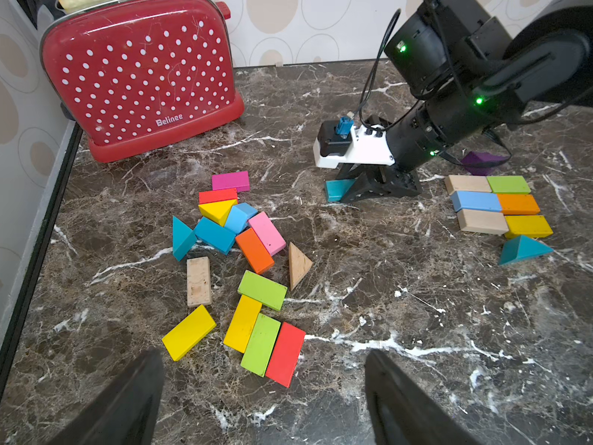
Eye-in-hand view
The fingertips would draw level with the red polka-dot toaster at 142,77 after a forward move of 33.5 cm.
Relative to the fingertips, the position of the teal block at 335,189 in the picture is higher.
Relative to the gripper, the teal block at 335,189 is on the right.
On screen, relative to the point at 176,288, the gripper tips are lower.
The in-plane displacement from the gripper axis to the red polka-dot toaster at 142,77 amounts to 16.5 cm left and 10.1 cm up.
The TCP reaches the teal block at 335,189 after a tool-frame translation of 11.9 cm right, 4.6 cm down and 31.0 cm forward.
